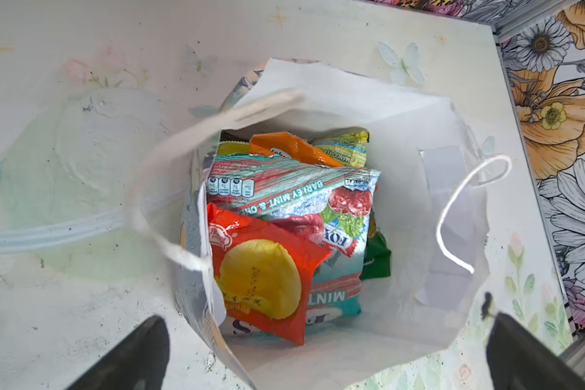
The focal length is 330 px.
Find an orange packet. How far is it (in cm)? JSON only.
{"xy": [265, 263], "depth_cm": 22.1}
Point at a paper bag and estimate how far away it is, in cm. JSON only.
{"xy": [434, 145], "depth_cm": 27.1}
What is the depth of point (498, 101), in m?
0.73
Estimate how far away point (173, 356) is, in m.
0.34
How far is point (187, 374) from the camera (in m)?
0.34
